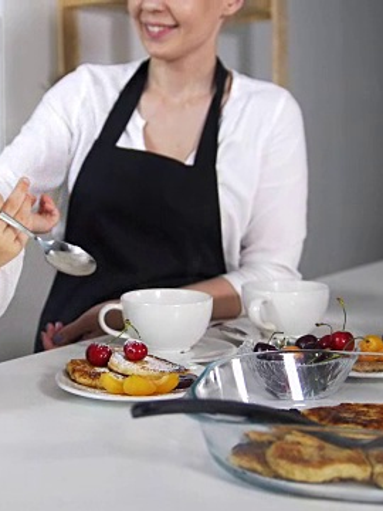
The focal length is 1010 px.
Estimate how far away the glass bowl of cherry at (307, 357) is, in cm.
95.6
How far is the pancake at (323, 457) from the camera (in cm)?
73.8
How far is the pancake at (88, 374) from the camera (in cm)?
104.9
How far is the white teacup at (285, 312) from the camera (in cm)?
124.6
